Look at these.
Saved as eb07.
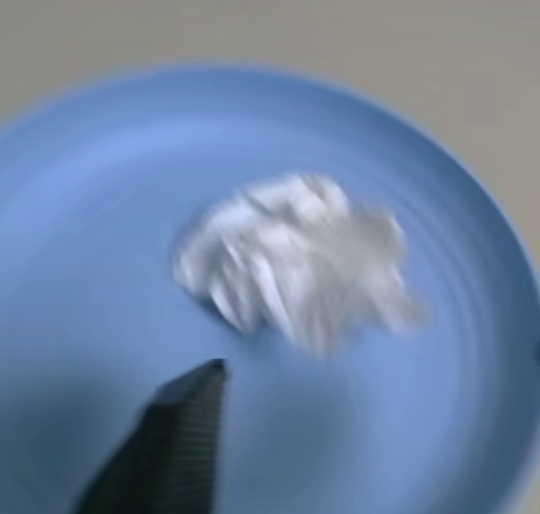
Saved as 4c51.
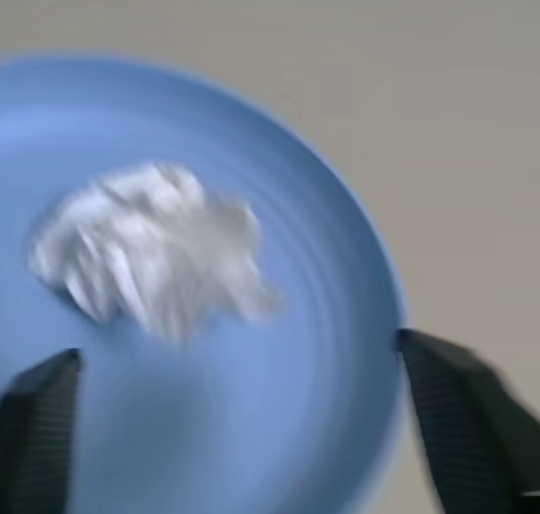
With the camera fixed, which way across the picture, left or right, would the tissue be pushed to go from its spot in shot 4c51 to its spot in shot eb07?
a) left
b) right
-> b
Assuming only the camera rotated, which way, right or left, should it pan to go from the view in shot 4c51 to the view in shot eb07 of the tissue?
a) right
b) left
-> b
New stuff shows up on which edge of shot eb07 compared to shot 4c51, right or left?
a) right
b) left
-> b
